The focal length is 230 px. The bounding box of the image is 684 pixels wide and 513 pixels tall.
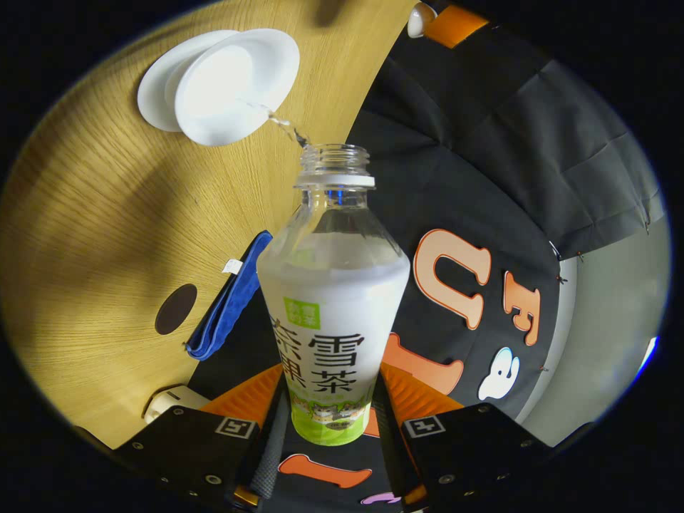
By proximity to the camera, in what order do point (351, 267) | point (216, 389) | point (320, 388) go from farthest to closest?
1. point (216, 389)
2. point (320, 388)
3. point (351, 267)

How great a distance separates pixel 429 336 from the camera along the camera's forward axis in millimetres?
565

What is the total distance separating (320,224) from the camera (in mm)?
81

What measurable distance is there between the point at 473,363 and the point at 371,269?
2.452 feet

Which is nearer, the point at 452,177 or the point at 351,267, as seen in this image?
the point at 351,267

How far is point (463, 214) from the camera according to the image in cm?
69.3

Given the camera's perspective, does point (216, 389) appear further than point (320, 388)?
Yes

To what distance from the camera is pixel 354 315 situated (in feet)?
0.24

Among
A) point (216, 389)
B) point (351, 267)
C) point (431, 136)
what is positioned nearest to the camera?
point (351, 267)

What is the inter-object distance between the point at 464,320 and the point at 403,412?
64.2 centimetres

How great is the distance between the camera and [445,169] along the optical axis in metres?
0.67

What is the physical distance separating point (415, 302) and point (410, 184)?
15.68 inches

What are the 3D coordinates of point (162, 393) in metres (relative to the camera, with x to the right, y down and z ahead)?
(-0.340, 0.299, 0.255)

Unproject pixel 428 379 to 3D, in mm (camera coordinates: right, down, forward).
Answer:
(244, 379, 513)

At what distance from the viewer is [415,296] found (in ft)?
1.96

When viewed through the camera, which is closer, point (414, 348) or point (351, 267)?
point (351, 267)

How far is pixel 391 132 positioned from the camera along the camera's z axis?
62.8 centimetres

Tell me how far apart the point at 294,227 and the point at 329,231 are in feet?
0.05

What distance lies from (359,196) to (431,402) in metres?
0.11

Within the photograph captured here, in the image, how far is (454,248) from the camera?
2.159 feet

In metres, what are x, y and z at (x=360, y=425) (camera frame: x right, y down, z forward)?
(0.015, 0.130, 0.115)

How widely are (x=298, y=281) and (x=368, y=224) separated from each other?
0.04m

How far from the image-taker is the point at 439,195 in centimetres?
67.4
